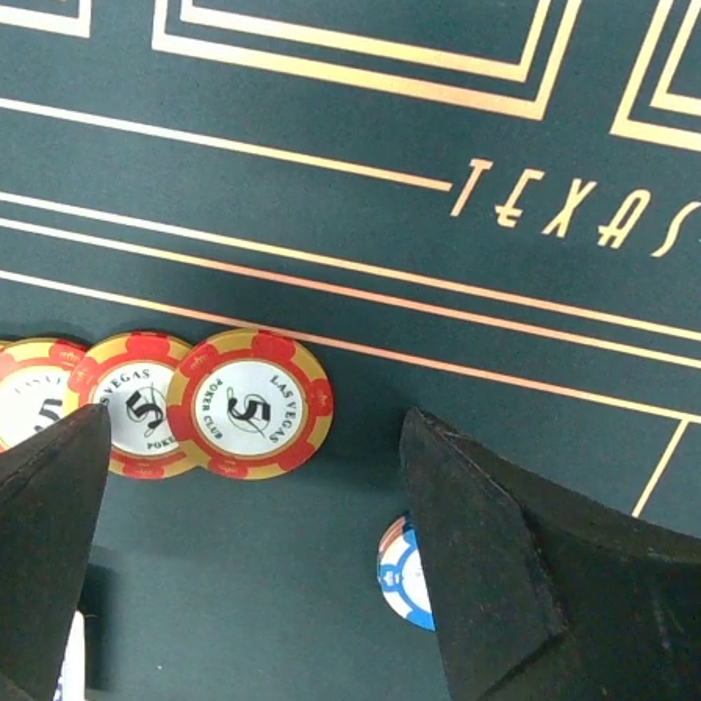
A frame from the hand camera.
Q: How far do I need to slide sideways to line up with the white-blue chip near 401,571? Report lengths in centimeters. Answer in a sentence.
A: The off-center distance of the white-blue chip near 401,571 from the gripper centerline is 3.8 centimeters to the right.
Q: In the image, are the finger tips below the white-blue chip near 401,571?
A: No.
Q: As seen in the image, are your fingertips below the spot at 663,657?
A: No.
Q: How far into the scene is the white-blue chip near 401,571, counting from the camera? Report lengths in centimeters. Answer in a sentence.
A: Looking through the camera, the white-blue chip near 401,571 is about 16.0 centimeters away.
